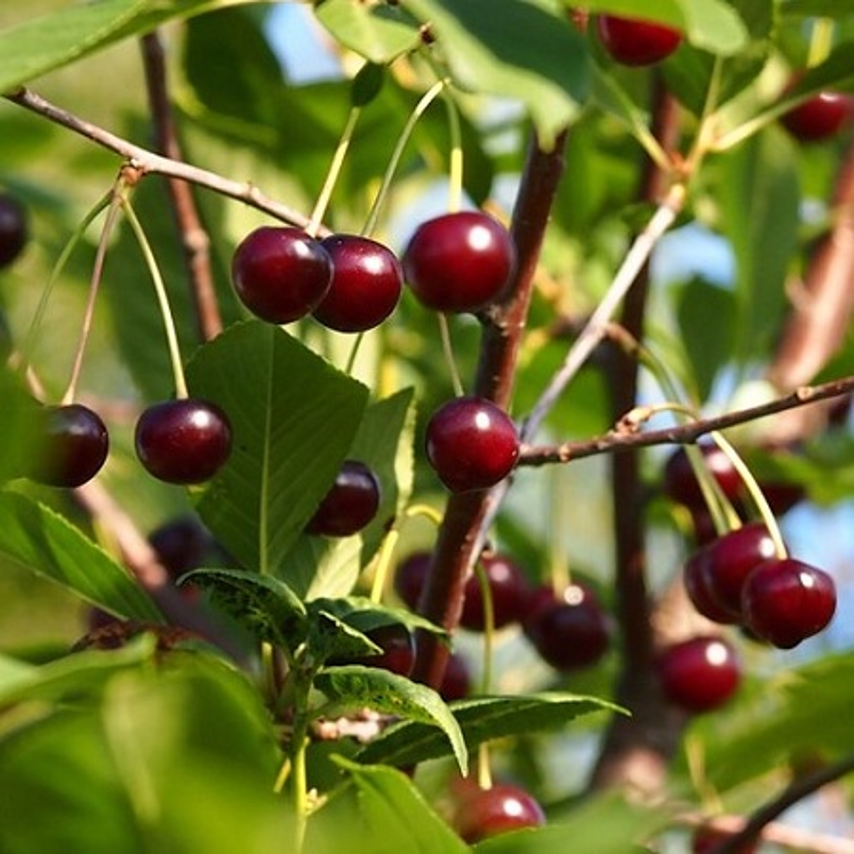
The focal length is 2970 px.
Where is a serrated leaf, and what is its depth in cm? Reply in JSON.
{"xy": [482, 725], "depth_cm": 52.4}
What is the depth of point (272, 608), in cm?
52.1
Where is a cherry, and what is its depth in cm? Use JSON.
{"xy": [460, 260], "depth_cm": 53.9}
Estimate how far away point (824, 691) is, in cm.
69.2
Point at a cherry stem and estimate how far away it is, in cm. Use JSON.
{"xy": [93, 289], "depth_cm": 54.3}
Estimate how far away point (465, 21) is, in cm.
44.3
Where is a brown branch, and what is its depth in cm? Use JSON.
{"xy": [498, 389], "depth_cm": 57.1}
